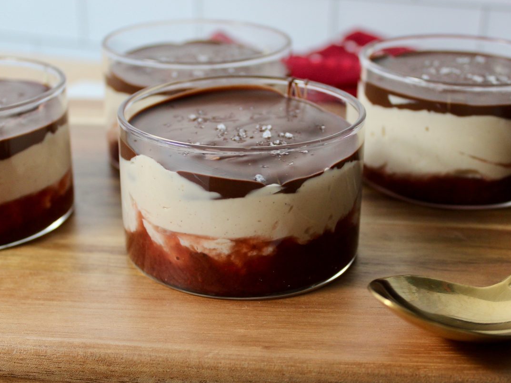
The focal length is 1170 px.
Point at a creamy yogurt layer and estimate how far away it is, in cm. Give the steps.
Location: (235, 212)
Opposite edges: (123, 201), (351, 208)
Span in the image = sqrt((351 - 123)^2 + (208 - 201)^2) = 228 px
Physical span ≈ 7.9 cm
Depth = focal length * physical span / span in the image = 1170 * 7.9 / 228 = 40.5 cm
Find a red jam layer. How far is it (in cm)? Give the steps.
Location: (247, 260)
Opposite edges: (137, 265), (354, 256)
Span in the image = sqrt((354 - 137)^2 + (265 - 256)^2) = 217 px
Physical span ≈ 7.7 cm
Depth = focal length * physical span / span in the image = 1170 * 7.7 / 217 = 41.5 cm
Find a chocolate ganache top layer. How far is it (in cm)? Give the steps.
Location: (242, 131)
Opposite edges: (129, 133), (358, 145)
Span in the image = sqrt((358 - 129)^2 + (145 - 133)^2) = 229 px
Physical span ≈ 8.3 cm
Depth = focal length * physical span / span in the image = 1170 * 8.3 / 229 = 42.4 cm
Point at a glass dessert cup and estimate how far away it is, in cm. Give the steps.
Location: (242, 183)
Opposite edges: (120, 181), (360, 188)
Span in the image = sqrt((360 - 120)^2 + (188 - 181)^2) = 240 px
Physical span ≈ 8.5 cm
Depth = focal length * physical span / span in the image = 1170 * 8.5 / 240 = 41.4 cm
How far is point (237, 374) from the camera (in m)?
0.38
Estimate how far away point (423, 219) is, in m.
0.48
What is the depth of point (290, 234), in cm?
40.6
